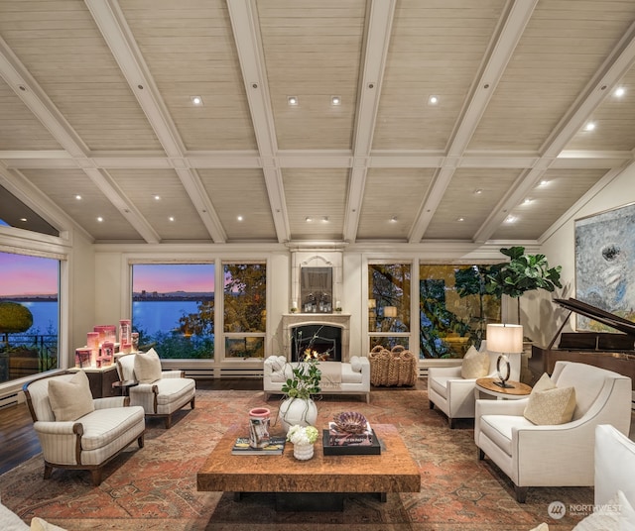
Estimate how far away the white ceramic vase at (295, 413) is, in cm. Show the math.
Edges: (278, 415), (317, 415)
True size ≈ 32.5 cm
Apparent size = 317 - 278 = 39 px
Focal length ≈ 380 px
Depth = focal length × true size / apparent size = 380 × 32.5 / 39 = 316.7 cm
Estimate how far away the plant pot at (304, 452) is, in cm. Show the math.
Edges: (292, 452), (314, 452)
True size ≈ 15.3 cm
Apparent size = 314 - 292 = 22 px
Depth = focal length × true size / apparent size = 380 × 15.3 / 22 = 264.3 cm
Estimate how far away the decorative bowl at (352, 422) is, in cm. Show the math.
Edges: (333, 422), (367, 422)
True size ≈ 27.5 cm
Apparent size = 367 - 333 = 34 px
Depth = focal length × true size / apparent size = 380 × 27.5 / 34 = 307.4 cm
